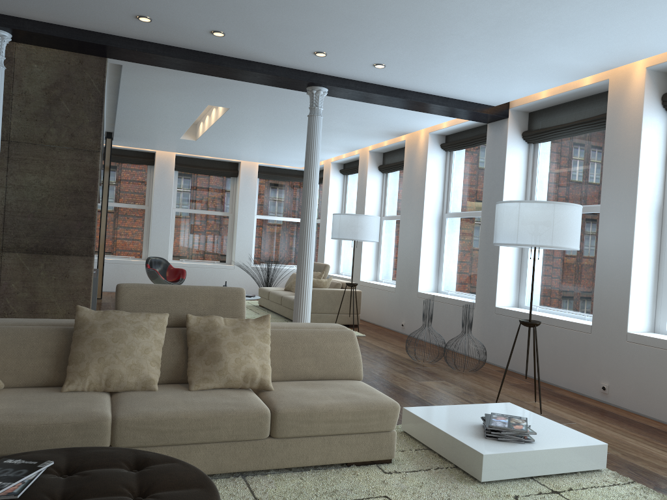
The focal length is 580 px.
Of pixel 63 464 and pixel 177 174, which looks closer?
pixel 63 464

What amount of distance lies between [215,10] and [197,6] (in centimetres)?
14

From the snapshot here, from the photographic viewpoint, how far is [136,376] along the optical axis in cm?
315

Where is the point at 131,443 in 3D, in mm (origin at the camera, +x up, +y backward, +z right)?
(-934, -2783, -971)

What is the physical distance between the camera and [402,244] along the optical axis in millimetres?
8959

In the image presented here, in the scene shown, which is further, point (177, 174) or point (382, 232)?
point (177, 174)

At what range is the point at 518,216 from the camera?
4672 millimetres

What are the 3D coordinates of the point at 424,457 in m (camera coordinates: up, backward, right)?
(-1.25, -3.49, 0.55)

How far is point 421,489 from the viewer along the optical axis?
118 inches

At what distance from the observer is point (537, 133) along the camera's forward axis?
6566 millimetres

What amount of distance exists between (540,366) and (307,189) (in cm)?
305

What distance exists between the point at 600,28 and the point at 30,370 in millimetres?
4419

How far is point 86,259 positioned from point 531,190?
16.2ft

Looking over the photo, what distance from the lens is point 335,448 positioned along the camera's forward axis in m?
3.19

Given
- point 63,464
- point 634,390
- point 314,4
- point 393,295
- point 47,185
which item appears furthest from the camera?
point 393,295

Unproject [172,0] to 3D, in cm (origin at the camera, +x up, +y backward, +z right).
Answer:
(186, -429, -119)

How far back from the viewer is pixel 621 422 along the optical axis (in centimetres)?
462

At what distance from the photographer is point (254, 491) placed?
284 centimetres

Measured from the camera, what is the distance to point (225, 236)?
13119 millimetres

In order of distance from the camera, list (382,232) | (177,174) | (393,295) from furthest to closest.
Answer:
(177,174), (382,232), (393,295)

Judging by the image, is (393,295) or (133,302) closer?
(133,302)

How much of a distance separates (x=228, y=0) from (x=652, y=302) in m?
4.40

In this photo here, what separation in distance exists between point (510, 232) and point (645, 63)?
6.56ft
